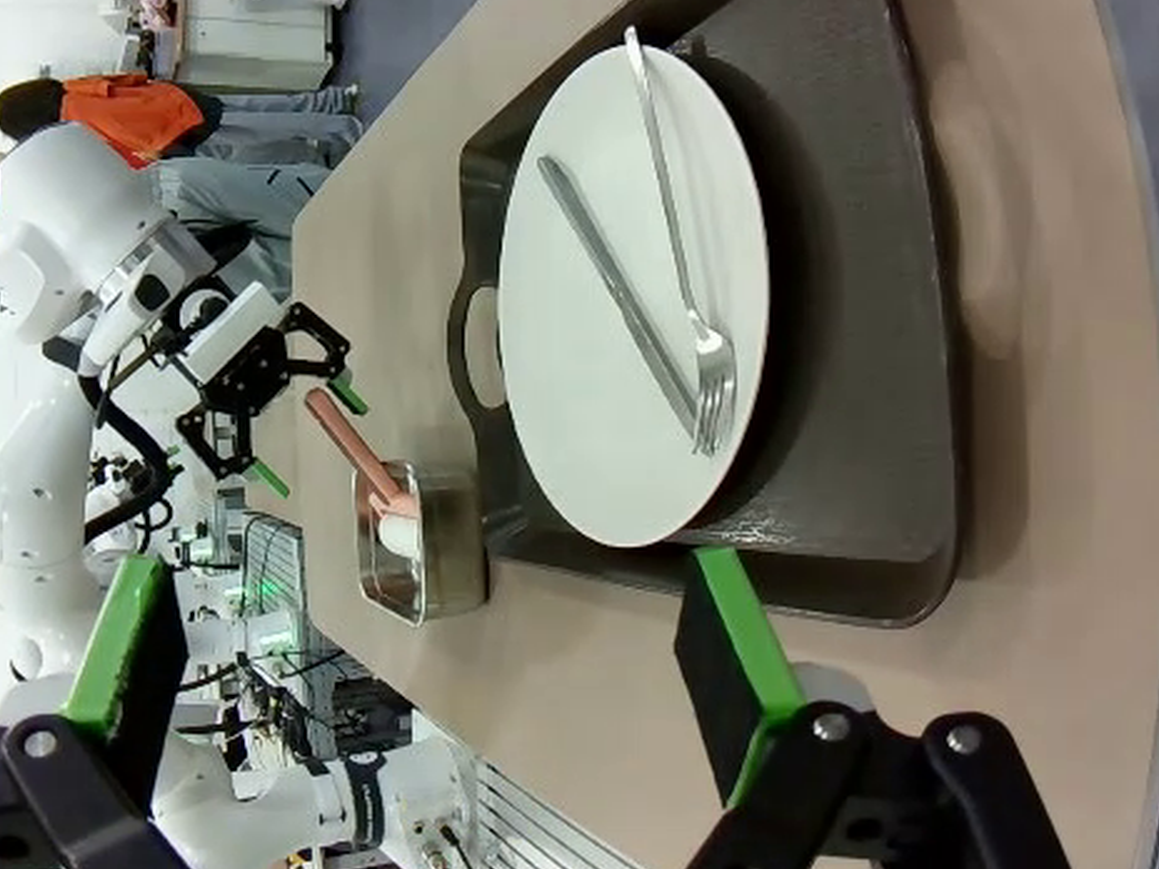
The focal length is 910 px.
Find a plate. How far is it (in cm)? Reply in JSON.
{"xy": [598, 370], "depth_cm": 49.4}
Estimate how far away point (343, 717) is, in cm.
218.5
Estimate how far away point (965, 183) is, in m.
0.281
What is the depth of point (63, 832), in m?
0.076
